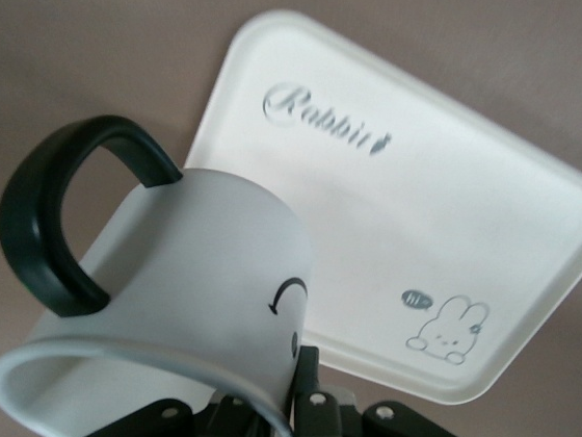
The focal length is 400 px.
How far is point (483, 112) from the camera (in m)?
0.271
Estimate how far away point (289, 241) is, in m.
0.156
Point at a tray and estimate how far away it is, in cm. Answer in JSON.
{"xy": [454, 232], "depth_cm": 30.2}
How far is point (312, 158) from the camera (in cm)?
27.2
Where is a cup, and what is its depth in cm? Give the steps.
Location: (182, 305)
Edge pixels: (19, 277), (304, 305)
Apparent size = sqrt((304 - 19)^2 + (305 - 277)^2) = 286 px
True size: about 8.9 cm
Depth = focal length * true size / apparent size = 400 * 8.9 / 286 = 12.4 cm
